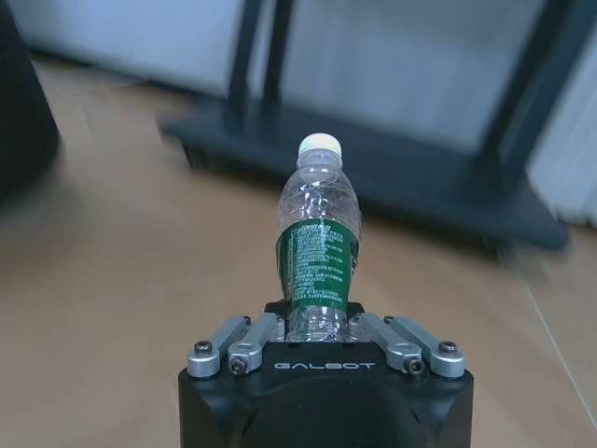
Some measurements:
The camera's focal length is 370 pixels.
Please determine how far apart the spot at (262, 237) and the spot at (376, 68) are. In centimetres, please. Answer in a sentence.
A straight line from the spot at (262, 237) to the spot at (376, 68) would be 58.2 cm long.
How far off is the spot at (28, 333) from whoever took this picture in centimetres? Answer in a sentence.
The image puts the spot at (28, 333) at a depth of 33.5 cm.
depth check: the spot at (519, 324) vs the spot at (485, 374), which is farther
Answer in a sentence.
Between the spot at (519, 324) and the spot at (485, 374), the one lying at greater depth is the spot at (519, 324).
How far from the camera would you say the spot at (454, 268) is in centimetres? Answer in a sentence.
In camera coordinates, the spot at (454, 268) has a depth of 56.9 cm.
